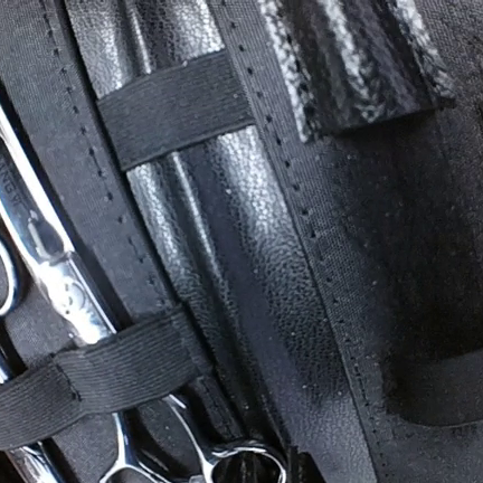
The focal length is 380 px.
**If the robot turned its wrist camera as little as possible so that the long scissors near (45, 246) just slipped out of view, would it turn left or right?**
Right.

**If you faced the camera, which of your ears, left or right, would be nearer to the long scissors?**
Right.

